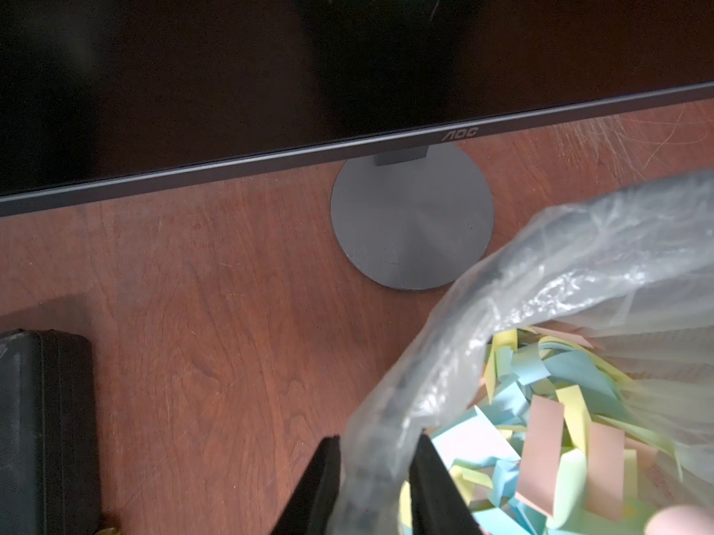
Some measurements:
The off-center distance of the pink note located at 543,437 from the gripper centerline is one hundred one millimetres right.
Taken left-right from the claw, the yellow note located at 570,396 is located one hundred twenty-three millimetres right.
